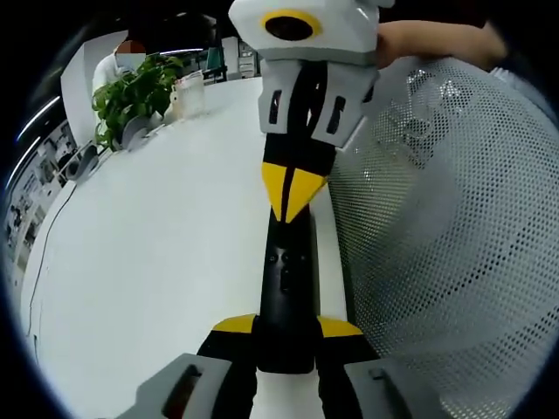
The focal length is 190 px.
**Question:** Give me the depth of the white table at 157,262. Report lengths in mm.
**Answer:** 153 mm.

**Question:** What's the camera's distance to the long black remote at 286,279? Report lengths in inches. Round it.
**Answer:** 5 in.

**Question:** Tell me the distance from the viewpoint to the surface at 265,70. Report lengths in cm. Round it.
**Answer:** 10 cm.

